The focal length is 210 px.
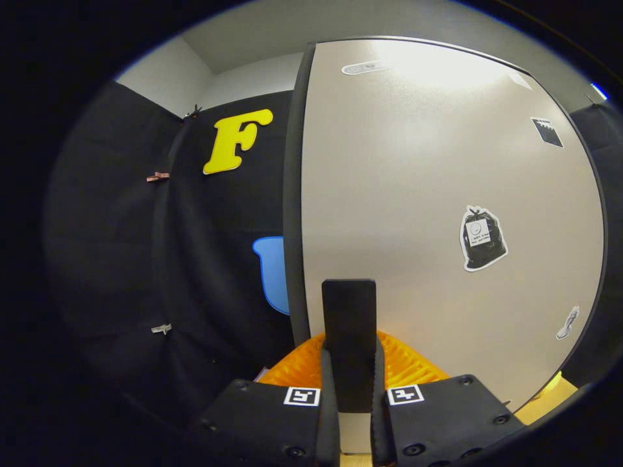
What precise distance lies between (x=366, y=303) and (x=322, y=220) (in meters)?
0.069

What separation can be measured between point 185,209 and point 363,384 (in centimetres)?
77.0

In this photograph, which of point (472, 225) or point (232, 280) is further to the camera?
point (232, 280)

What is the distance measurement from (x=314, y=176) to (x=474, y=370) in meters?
0.240

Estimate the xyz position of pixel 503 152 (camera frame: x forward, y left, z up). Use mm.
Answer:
(109, -162, 86)

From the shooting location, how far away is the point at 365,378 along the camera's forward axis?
10.3 centimetres

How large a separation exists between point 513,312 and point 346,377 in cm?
15.3

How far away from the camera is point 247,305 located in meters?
0.636

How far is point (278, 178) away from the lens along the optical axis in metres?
0.698

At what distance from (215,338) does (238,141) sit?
833 millimetres

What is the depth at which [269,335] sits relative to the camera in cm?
63.6

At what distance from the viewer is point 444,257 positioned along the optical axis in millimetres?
123

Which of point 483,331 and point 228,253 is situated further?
point 228,253

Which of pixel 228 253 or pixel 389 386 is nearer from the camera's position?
pixel 389 386

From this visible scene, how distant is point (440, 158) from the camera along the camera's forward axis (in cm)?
12.6

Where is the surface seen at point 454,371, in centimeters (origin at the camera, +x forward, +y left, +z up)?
(10.9, -11.6, -13.9)

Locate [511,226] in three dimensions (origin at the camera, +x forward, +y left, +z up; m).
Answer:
(0.107, -0.156, 0.008)

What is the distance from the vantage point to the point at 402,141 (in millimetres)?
134

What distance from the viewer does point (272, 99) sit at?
751 millimetres

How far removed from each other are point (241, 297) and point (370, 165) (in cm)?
64.4

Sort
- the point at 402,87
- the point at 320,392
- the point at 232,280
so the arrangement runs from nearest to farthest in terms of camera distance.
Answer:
the point at 320,392 → the point at 402,87 → the point at 232,280

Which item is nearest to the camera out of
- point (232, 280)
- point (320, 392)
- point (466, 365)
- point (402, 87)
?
point (320, 392)

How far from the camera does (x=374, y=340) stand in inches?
4.15
